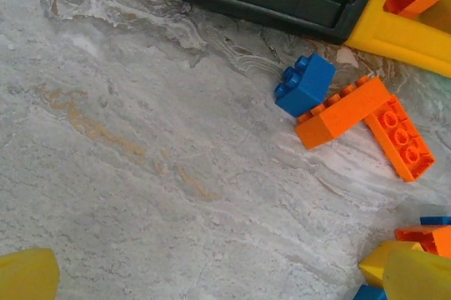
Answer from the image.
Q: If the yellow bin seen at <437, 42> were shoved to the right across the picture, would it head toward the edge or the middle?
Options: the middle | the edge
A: the edge
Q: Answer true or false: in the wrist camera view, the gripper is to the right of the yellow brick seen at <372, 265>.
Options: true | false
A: false
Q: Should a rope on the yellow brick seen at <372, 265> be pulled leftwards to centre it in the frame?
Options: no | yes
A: yes
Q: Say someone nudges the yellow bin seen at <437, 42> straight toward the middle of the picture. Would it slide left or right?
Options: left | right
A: left
